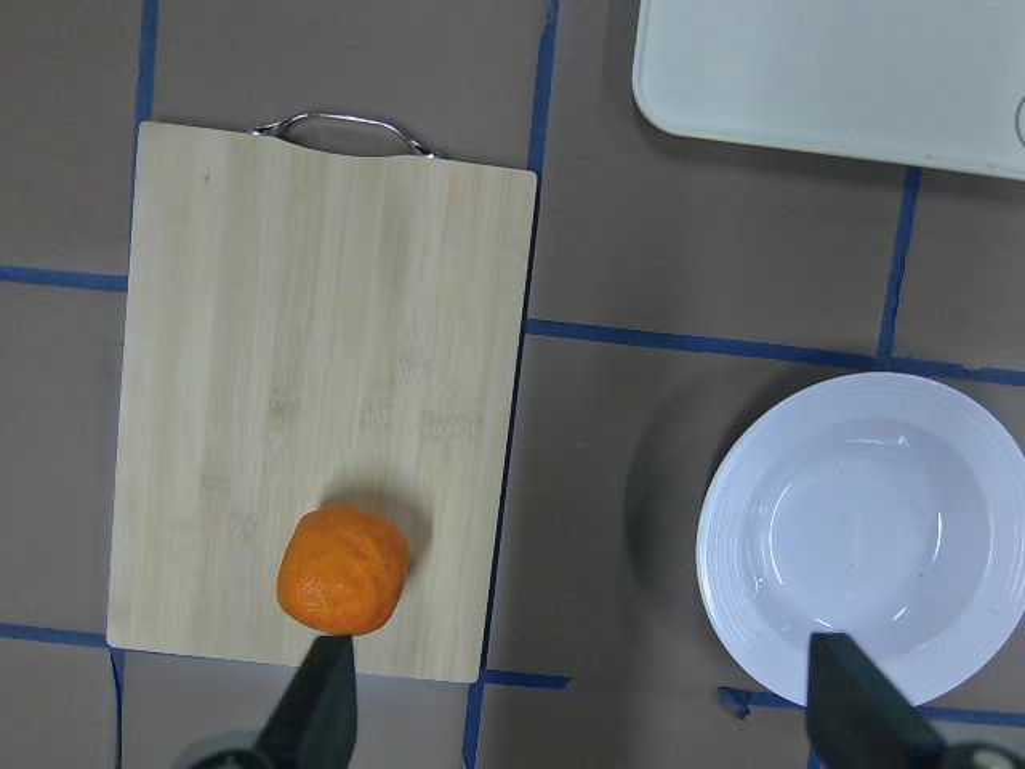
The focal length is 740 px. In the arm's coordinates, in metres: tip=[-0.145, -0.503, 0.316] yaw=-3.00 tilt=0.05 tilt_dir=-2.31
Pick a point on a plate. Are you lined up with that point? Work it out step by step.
Plate: pixel (857, 542)
Where the gripper would land: (520, 435)
Offset right in the image ≈ 0.225 m
Offset up in the image ≈ -0.080 m
Image right, in the arm's axes = (cos(yaw), sin(yaw)) = (cos(-3.00), sin(-3.00)) = (-0.990, -0.141)
Image up, in the arm's axes = (-sin(yaw), cos(yaw)) = (0.141, -0.990)
Move = offset right · image right + offset up · image up = 0.225 · (-0.990, -0.141) + (-0.080) · (0.141, -0.990) = (-0.234, 0.047) m
Target = tip + move = (-0.145, -0.503) + (-0.234, 0.047) = (-0.379, -0.456) m
Length of the move = √((-0.234)² + 0.047²) = 0.239 m
Lined up (within 0.02 m)? 0.239 ≥ 0.02, so no
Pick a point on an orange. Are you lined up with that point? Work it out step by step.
Orange: pixel (343, 571)
Where the gripper would land: (520, 435)
Offset right in the image ≈ -0.103 m
Offset up in the image ≈ -0.062 m
Image right, in the arm's axes = (cos(yaw), sin(yaw)) = (cos(-3.00), sin(-3.00)) = (-0.990, -0.141)
Image up, in the arm's axes = (-sin(yaw), cos(yaw)) = (0.141, -0.990)
Move = offset right · image right + offset up · image up = -0.103 · (-0.990, -0.141) + (-0.062) · (0.141, -0.990) = (0.093, 0.076) m
Target = tip + move = (-0.145, -0.503) + (0.093, 0.076) = (-0.052, -0.427) m
Length of the move = √(0.093² + 0.076²) = 0.120 m
Lined up (within 0.02 m)? 0.120 ≥ 0.02, so no
